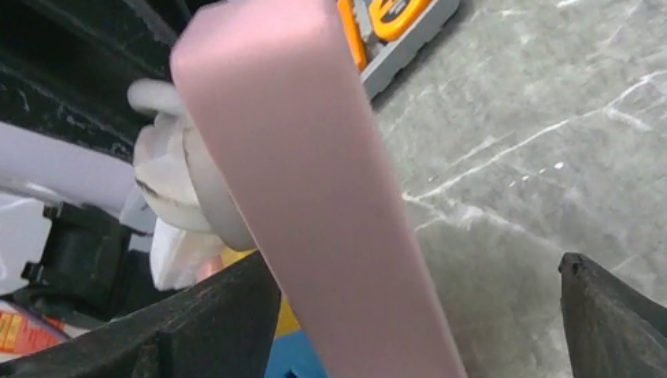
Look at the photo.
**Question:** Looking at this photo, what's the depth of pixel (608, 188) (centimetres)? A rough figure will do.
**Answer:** Approximately 26 cm

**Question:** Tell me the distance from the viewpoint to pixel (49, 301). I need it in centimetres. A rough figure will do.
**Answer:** Approximately 49 cm

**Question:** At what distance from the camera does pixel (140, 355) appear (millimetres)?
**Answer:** Approximately 89 mm

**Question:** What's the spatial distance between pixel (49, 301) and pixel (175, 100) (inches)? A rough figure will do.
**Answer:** Approximately 16 in

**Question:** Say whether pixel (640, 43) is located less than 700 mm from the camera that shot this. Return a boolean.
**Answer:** True

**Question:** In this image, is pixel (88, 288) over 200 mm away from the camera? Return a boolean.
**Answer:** True

